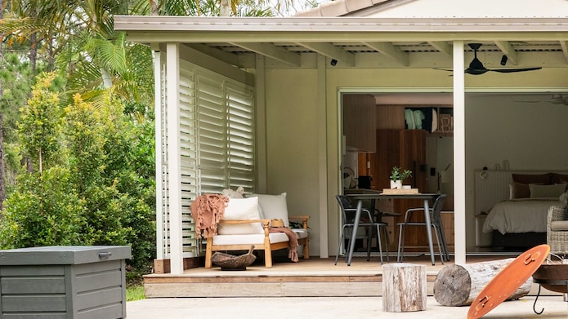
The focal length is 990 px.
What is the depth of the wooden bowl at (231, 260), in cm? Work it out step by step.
Edge pixels: (211, 262), (256, 258)
Physical span ≈ 36.7 cm
Apparent span = √((256 − 211)² + (262 − 258)²) = 45 px
Depth = focal length × physical span / apparent span = 990 × 36.7 / 45 = 807.4 cm
